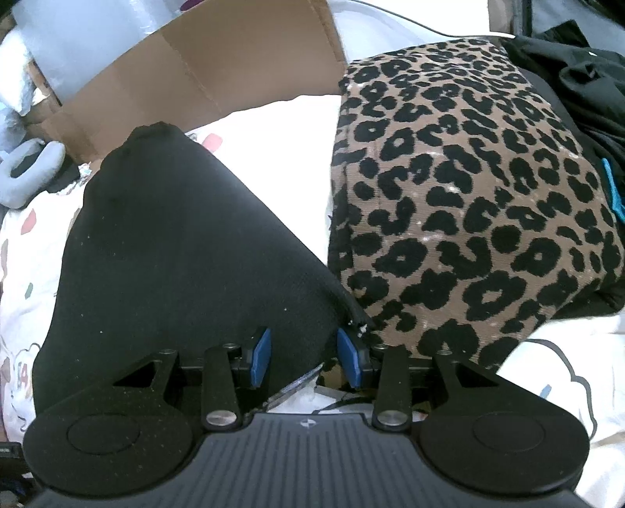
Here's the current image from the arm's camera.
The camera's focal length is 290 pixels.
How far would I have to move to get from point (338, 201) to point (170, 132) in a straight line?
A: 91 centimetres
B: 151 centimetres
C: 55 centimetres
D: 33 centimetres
D

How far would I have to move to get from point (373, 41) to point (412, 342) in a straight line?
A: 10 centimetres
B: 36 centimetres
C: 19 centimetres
B

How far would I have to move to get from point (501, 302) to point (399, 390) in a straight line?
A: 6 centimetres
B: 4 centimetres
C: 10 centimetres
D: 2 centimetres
C

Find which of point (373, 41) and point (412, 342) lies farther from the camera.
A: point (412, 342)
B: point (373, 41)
B

